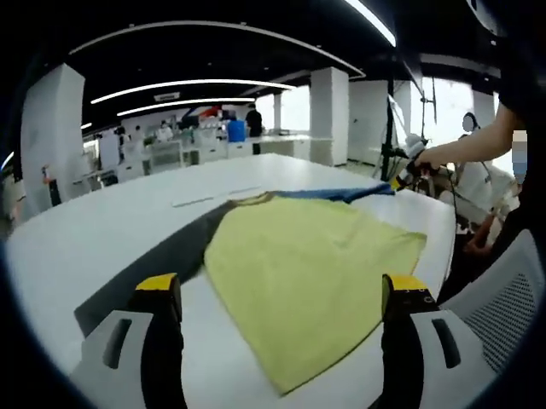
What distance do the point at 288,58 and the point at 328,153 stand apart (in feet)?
8.308

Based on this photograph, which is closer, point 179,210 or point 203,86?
point 179,210

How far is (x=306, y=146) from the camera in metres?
3.205

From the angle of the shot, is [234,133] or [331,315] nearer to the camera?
[331,315]

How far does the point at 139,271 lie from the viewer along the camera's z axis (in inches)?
8.81

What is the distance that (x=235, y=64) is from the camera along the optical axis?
10.949 feet

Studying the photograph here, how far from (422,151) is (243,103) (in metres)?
6.629

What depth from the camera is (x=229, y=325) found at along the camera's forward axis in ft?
0.542

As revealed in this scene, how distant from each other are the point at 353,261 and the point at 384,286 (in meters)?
0.186

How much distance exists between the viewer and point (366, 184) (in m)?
0.621

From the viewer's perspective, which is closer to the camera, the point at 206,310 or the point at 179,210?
the point at 206,310

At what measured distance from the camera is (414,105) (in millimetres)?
2998

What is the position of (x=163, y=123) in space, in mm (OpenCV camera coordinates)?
(-3774, -2504, 4547)

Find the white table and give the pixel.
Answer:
(85,212)

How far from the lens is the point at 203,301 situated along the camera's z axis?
0.642ft

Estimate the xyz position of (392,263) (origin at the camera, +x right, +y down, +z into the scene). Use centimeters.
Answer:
(18.3, 10.2, 24.5)

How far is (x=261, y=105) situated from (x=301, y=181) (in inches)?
247.43

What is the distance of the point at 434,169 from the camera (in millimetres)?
367
